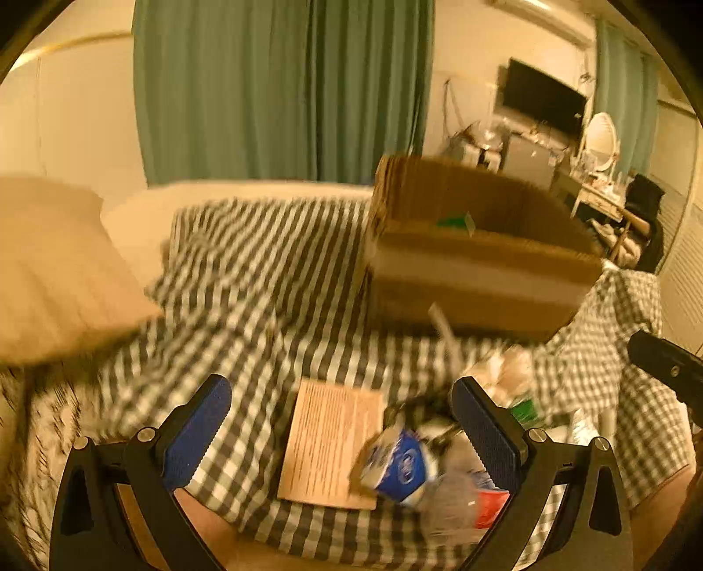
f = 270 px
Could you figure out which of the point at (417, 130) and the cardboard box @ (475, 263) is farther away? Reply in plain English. For the point at (417, 130) versus the cardboard box @ (475, 263), the deeper object is the point at (417, 130).
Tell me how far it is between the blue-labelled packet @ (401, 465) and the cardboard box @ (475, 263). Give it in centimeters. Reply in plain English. From the blue-labelled packet @ (401, 465) to the cardboard box @ (475, 263) it is 17.9 cm.
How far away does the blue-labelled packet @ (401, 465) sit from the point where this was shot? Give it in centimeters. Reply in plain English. The distance between the lens and the blue-labelled packet @ (401, 465) is 15.4 cm.
